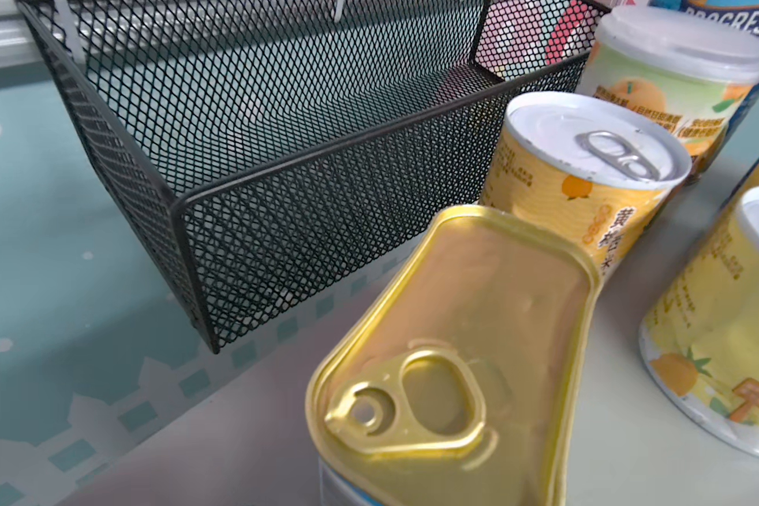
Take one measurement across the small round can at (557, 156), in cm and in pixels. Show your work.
True size: about 6.6 cm
Opposite edges: (503, 125), (653, 213)
Size in the image = sqrt((653 - 503)^2 + (213 - 125)^2) = 174 px
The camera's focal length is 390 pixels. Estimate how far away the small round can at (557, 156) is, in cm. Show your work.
Depth = focal length * true size / size in the image = 390 * 6.6 / 174 = 14.8 cm
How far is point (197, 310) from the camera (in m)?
0.15
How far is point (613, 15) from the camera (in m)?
0.19
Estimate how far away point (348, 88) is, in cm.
33.7
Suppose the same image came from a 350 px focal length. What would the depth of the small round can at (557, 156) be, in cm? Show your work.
Depth = focal length * true size / size in the image = 350 * 6.6 / 174 = 13.3 cm
